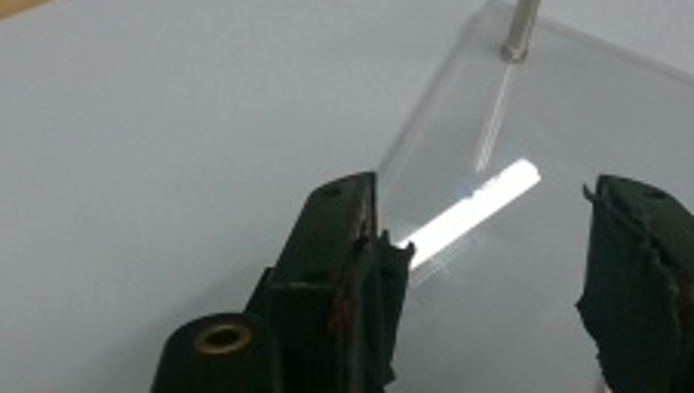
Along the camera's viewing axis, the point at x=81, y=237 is 16.7 centimetres out.
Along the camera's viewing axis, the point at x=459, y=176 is 17.7 centimetres out.
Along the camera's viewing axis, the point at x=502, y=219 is 16.9 centimetres out.
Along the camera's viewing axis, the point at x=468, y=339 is 15.1 centimetres out.
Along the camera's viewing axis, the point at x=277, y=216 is 17.0 centimetres out.
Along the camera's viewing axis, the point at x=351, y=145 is 18.2 centimetres out.
